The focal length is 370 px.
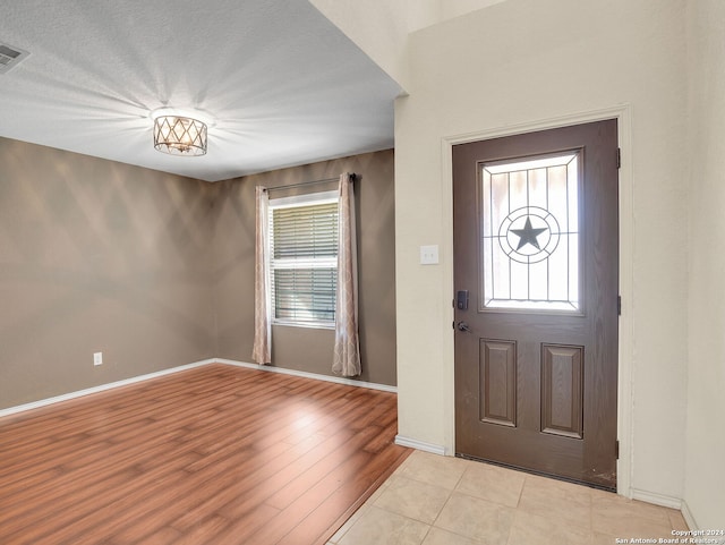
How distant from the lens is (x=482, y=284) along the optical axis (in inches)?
95.6

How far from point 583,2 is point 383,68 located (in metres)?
1.17

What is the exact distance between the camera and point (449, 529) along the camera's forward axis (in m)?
1.80

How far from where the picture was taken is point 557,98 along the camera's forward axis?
7.16ft

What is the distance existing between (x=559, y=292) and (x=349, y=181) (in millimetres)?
2485

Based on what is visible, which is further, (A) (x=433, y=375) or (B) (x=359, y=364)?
(B) (x=359, y=364)

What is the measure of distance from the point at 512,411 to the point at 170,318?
406 centimetres

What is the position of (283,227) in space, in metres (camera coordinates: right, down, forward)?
(-1.00, -0.57, 4.70)

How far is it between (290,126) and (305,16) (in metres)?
1.44

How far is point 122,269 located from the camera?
4.19m

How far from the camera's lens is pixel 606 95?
2.06 meters

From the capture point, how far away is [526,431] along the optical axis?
2316 millimetres

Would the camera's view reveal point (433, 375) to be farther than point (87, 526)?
Yes

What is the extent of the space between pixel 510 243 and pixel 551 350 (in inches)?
27.5

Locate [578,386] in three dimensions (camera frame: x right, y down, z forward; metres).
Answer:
(1.27, 0.67, 2.18)

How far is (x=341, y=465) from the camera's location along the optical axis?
2.42 meters

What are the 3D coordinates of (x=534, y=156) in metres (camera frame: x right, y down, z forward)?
(1.05, -0.71, 2.27)

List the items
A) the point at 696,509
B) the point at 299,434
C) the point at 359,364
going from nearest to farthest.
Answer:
the point at 696,509 < the point at 299,434 < the point at 359,364

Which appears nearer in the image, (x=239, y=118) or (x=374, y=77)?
(x=374, y=77)

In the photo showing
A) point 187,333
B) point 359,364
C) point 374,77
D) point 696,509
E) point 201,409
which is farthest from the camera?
point 187,333

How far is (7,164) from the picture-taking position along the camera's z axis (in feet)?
11.0

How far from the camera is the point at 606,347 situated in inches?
82.6

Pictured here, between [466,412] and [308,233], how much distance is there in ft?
9.23
